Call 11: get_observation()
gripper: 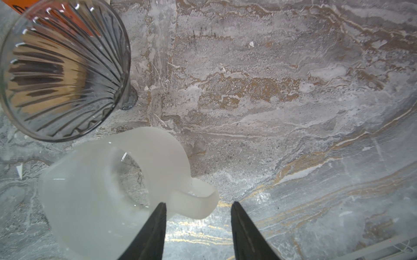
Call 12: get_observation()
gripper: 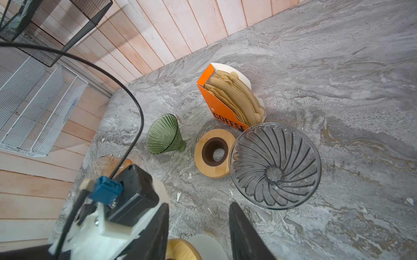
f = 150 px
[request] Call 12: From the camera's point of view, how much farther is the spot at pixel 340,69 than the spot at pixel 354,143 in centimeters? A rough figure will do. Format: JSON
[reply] {"answer_cm": 5}
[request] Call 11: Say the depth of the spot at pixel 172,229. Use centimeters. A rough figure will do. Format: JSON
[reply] {"answer_cm": 17}
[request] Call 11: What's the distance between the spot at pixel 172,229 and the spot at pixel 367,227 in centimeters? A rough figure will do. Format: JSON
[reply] {"answer_cm": 21}
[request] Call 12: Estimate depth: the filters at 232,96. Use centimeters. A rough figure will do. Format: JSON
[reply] {"answer_cm": 28}
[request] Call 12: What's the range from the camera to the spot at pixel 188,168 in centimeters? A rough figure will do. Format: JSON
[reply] {"answer_cm": 35}
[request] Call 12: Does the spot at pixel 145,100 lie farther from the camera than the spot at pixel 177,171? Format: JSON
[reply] {"answer": true}
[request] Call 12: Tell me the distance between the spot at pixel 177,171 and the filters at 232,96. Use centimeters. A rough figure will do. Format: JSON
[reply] {"answer_cm": 22}
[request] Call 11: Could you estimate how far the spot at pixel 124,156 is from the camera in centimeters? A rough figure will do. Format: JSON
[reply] {"answer_cm": 19}
